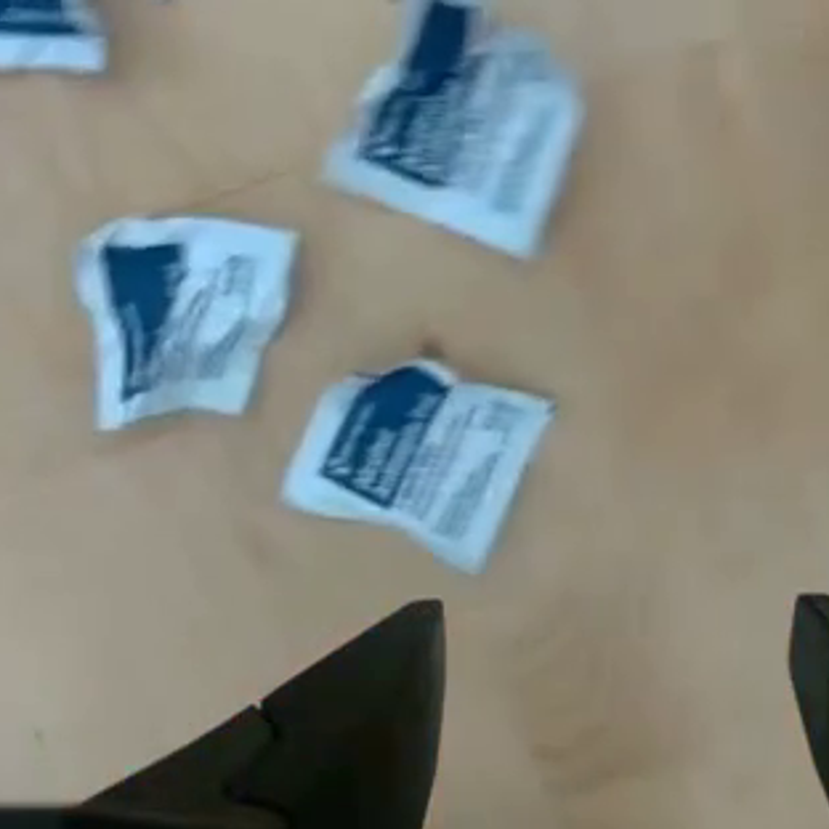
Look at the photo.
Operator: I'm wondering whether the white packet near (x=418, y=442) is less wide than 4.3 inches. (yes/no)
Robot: Yes
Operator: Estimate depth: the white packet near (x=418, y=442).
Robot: About 195 millimetres from the camera.
